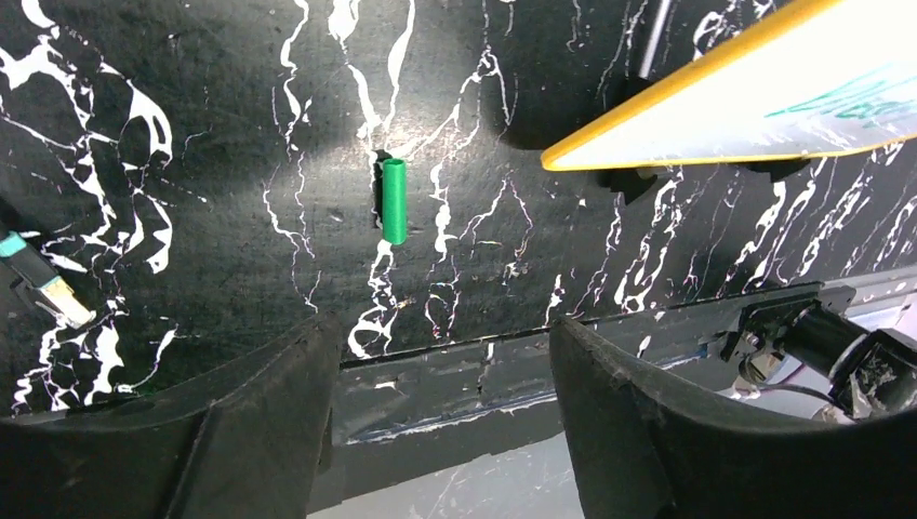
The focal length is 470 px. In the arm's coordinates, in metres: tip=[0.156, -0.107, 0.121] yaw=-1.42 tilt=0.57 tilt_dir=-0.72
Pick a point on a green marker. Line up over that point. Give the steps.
Green marker: pixel (393, 167)
Spot straight below the gripper: (351, 203)
Error right in the picture ≈ 0.018 m
Error up in the picture ≈ 0.019 m
Picture right, in the arm's axes = (cos(yaw), sin(yaw)) = (cos(-1.42), sin(-1.42)) = (0.150, -0.989)
Picture up, in the arm's axes = (-sin(yaw), cos(yaw)) = (0.989, 0.150)
Move = error right * picture right + error up * picture up = 0.018 * (0.150, -0.989) + 0.019 * (0.989, 0.150) = (0.021, -0.015) m
New position = tip + move = (0.156, -0.107) + (0.021, -0.015) = (0.177, -0.122) m
Length of the move = sqrt(0.021^2 + (-0.015)^2) = 0.026 m
Lined up already (within 0.02 m)? 0.026 >= 0.02, so no
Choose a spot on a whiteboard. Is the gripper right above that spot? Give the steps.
Whiteboard: pixel (800, 91)
Spot straight below the gripper: (351, 203)
Error right in the picture ≈ 0.152 m
Error up in the picture ≈ 0.059 m
Picture right, in the arm's axes = (cos(yaw), sin(yaw)) = (cos(-1.42), sin(-1.42)) = (0.150, -0.989)
Picture up, in the arm's axes = (-sin(yaw), cos(yaw)) = (0.989, 0.150)
Move = error right * picture right + error up * picture up = 0.152 * (0.150, -0.989) + 0.059 * (0.989, 0.150) = (0.081, -0.141) m
New position = tip + move = (0.156, -0.107) + (0.081, -0.141) = (0.237, -0.248) m
Length of the move = sqrt(0.081^2 + (-0.141)^2) = 0.163 m
Lined up (within 0.02 m)? 0.163 >= 0.02, so no
